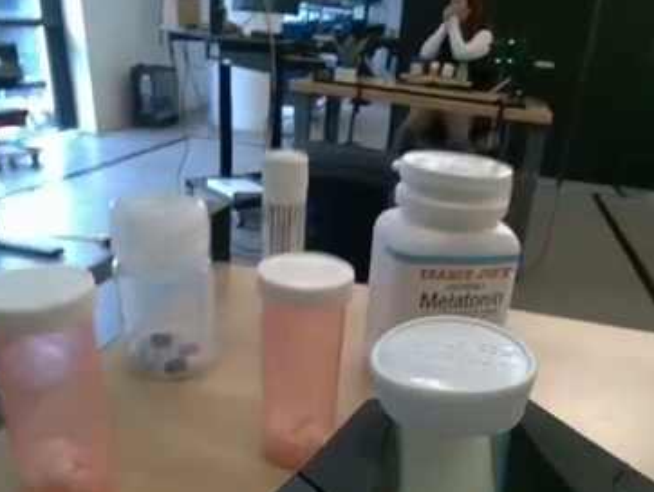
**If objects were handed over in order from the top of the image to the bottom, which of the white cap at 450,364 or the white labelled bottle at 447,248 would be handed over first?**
the white labelled bottle

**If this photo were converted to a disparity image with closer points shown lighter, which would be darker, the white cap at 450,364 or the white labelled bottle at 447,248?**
the white labelled bottle

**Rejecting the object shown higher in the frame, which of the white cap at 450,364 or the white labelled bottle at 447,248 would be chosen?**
the white cap

